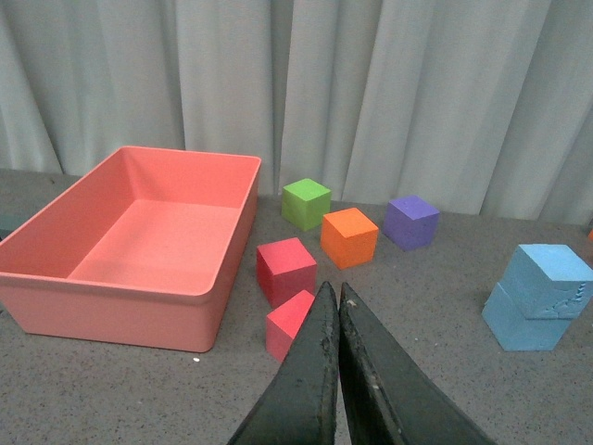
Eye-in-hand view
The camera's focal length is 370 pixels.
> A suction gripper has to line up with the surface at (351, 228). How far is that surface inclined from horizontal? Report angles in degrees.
5
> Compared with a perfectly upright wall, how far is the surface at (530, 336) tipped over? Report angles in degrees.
2
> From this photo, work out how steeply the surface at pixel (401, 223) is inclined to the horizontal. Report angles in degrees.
89
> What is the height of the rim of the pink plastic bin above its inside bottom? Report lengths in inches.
4.0
